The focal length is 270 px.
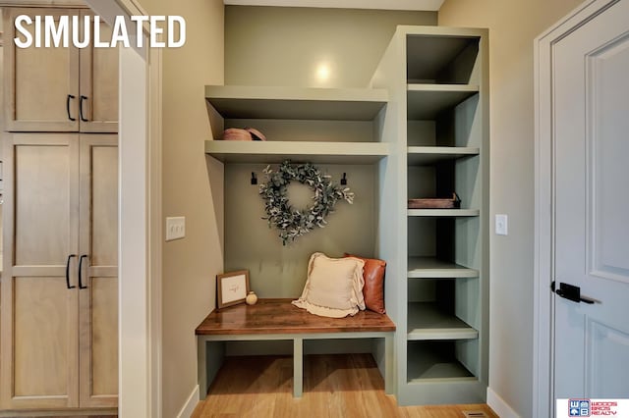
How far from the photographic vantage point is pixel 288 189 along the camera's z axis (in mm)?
2379

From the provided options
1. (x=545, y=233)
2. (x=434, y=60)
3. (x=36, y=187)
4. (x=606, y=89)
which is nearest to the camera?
(x=606, y=89)

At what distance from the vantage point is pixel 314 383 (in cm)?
203

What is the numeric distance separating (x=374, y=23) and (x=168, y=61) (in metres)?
1.89

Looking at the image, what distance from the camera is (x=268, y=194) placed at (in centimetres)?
229

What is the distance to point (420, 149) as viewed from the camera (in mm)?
1822

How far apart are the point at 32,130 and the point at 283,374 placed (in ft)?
7.67

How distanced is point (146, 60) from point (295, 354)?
74.3 inches

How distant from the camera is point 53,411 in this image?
1.69 meters

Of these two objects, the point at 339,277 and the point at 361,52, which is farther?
the point at 361,52

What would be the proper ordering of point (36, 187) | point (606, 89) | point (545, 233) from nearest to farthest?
point (606, 89) < point (545, 233) < point (36, 187)

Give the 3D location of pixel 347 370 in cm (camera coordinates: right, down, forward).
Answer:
(26, 130, 219)

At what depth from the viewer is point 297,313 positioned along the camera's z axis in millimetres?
2064

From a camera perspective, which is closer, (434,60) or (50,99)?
(50,99)

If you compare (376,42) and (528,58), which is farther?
(376,42)

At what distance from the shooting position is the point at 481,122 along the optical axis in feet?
5.88

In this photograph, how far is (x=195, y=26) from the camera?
1.73m

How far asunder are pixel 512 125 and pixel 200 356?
7.97 feet

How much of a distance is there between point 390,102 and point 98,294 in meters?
2.25

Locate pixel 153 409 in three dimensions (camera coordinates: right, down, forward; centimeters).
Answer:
(-77, 96, 131)

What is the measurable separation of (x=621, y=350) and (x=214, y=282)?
2.24 metres

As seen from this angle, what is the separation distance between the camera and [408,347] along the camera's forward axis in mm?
2244

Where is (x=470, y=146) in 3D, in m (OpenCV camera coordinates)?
(1.07, -0.43, 1.89)
